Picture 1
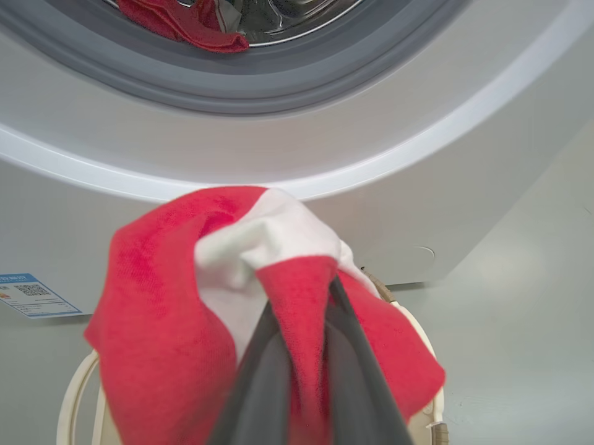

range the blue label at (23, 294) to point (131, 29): 29.6 cm
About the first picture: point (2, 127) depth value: 19.0 cm
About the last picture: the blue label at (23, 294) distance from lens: 32.1 cm
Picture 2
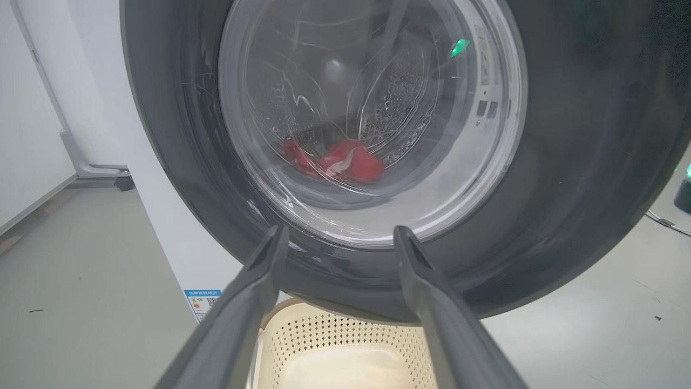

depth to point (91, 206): 81.0 cm
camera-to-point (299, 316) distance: 42.4 cm
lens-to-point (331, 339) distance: 46.4 cm
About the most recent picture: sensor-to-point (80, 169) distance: 87.2 cm
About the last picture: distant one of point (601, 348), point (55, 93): Point (55, 93)
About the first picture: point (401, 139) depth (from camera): 23.1 cm
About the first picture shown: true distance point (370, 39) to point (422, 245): 23.8 cm
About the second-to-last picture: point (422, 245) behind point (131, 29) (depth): 13.9 cm
